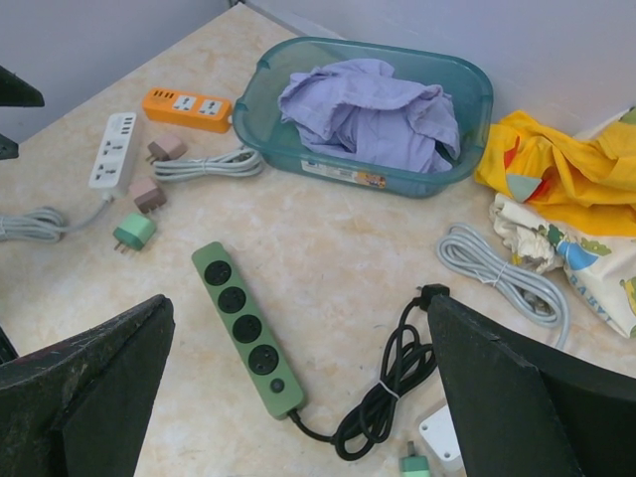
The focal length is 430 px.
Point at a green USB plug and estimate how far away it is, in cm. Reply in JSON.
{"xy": [415, 459], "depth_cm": 44.2}
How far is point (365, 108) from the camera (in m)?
0.62
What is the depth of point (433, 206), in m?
0.63
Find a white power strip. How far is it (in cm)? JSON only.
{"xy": [111, 173], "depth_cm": 67.1}
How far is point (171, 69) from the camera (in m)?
0.83
